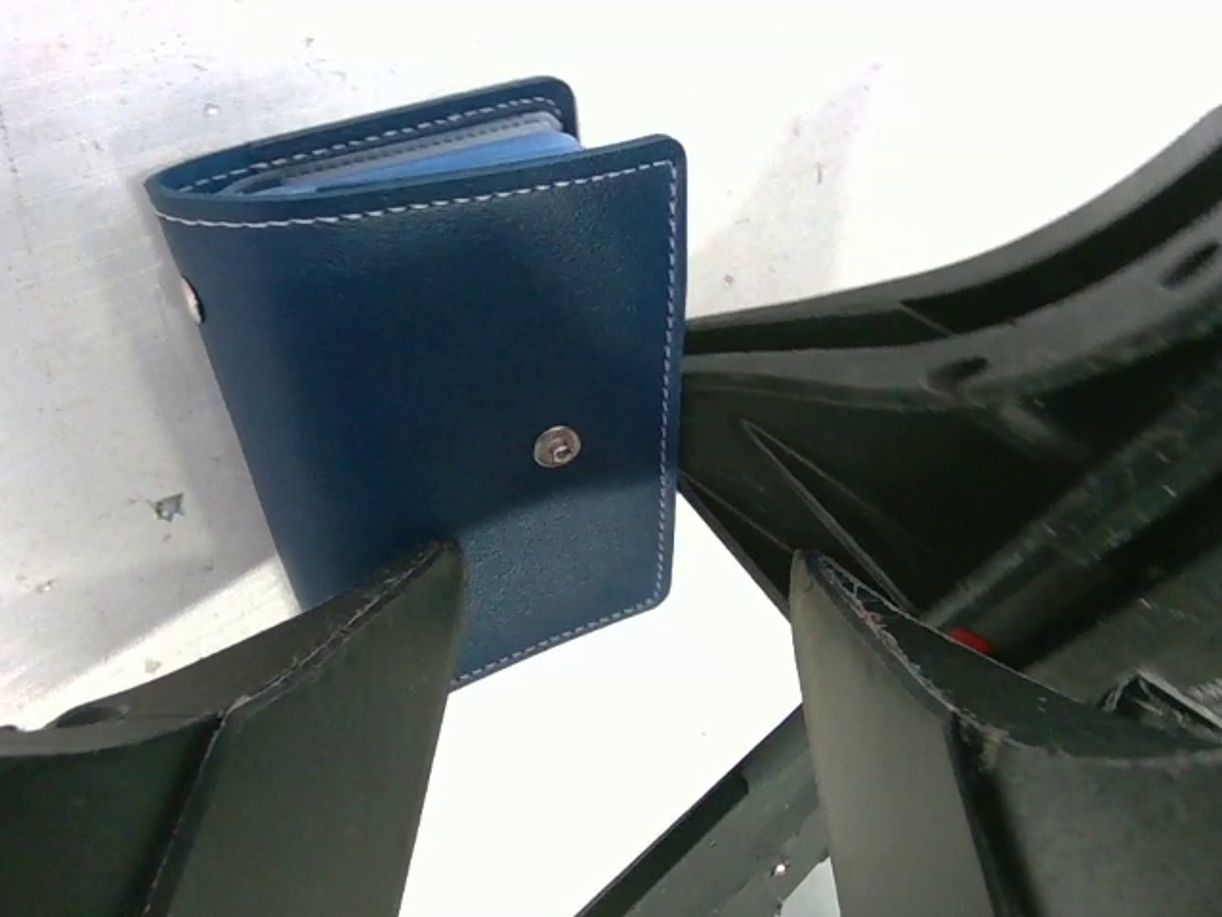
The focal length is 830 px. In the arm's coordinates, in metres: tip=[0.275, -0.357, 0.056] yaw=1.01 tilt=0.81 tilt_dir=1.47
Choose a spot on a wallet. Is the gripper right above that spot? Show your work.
Wallet: pixel (426, 256)
Where the gripper would land: (575, 530)
Gap right in the image ≈ -0.022 m
Gap up in the image ≈ 0.057 m
Image right, in the arm's axes = (cos(yaw), sin(yaw)) = (cos(1.01), sin(1.01)) = (0.532, 0.847)
Image up, in the arm's axes = (-sin(yaw), cos(yaw)) = (-0.847, 0.532)
Move = gap right · image right + gap up · image up = -0.022 · (0.532, 0.847) + 0.057 · (-0.847, 0.532) = (-0.060, 0.012) m
New position = tip + move = (0.275, -0.357) + (-0.060, 0.012) = (0.215, -0.345) m
Distance to move = √((-0.060)² + 0.012²) = 0.061 m
Lined up (within 0.02 m)? 0.061 ≥ 0.02, so no
